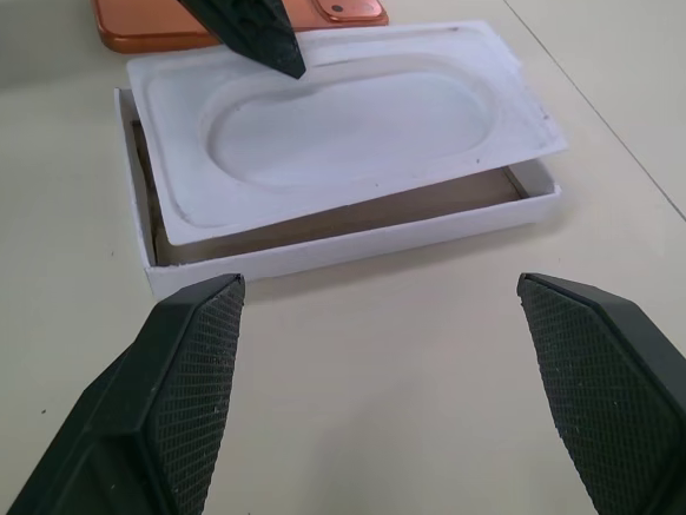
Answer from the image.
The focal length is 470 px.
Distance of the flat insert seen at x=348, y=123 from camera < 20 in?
Yes.

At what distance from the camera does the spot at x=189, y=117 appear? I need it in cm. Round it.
19 cm.

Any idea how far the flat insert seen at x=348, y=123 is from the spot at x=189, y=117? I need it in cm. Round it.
7 cm.

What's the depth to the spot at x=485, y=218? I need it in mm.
204 mm.

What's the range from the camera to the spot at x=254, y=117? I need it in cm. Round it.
20 cm.

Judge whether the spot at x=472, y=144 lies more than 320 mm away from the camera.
No.

